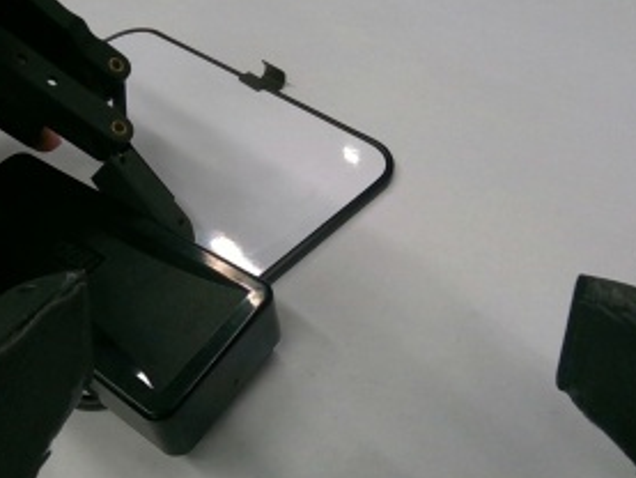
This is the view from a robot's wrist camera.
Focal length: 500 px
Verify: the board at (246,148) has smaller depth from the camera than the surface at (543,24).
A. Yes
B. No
A.
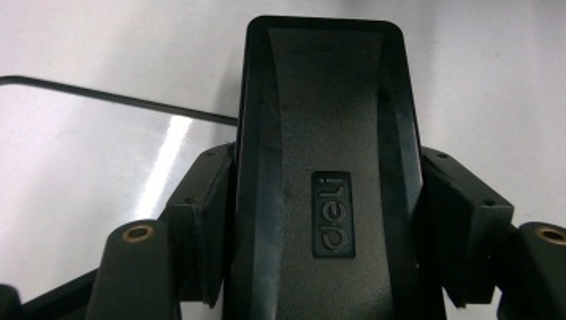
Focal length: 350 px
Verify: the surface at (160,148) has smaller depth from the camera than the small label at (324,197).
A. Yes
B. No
B.
